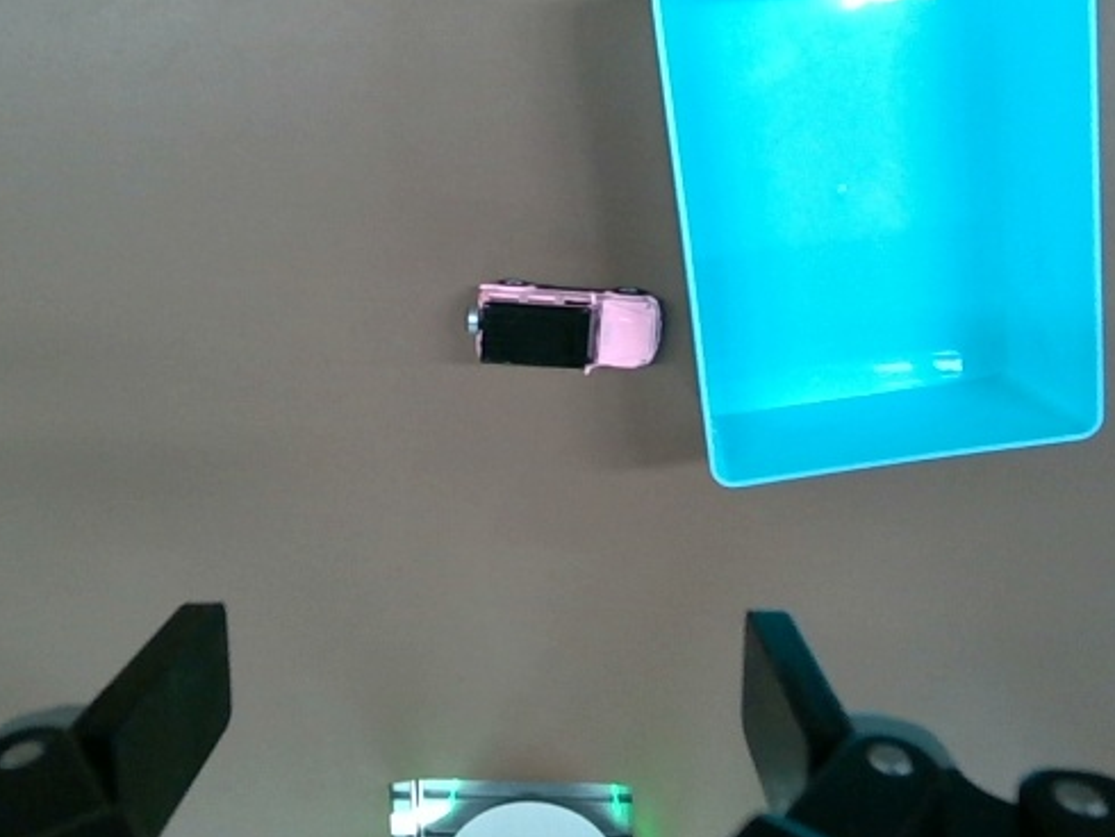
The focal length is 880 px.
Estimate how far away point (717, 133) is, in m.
0.588
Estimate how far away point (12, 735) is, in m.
0.109
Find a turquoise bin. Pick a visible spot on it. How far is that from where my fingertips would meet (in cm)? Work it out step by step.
Where the fingertips would meet: at (493, 628), depth ≈ 16.4 cm
Turquoise bin: at (881, 76), depth ≈ 57.6 cm
Ahead = object depth - fingertip depth = 57.6 - 16.4 = 41.2 cm
Right of the fingertips ≈ 22.7 cm
Down from the fingertips ≈ -21.2 cm
Total distance = √(ahead² + right² + down²) = √(41.2² + 22.7² + (-21.2)²) = 51.6 cm
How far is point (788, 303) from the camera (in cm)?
61.0
